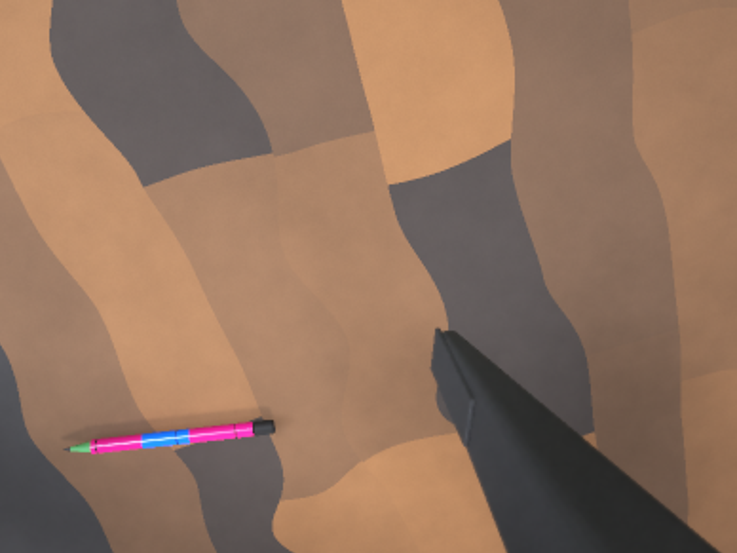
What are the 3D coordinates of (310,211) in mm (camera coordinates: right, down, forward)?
(-30, -32, 325)

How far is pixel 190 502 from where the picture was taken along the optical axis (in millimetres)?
388

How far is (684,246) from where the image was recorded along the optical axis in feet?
1.19

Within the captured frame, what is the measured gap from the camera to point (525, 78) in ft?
1.03

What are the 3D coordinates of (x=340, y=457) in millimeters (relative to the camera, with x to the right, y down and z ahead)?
(-17, 107, 389)

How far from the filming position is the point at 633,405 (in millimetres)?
400

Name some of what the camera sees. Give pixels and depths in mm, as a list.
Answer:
- pen (175, 438): 359 mm

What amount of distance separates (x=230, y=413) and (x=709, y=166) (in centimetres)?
27.6

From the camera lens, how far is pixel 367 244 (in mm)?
336

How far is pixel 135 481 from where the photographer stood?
0.38m

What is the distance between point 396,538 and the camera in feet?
1.38

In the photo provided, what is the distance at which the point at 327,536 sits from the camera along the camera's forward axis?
41.3 cm

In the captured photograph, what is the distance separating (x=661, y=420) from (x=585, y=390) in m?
0.05
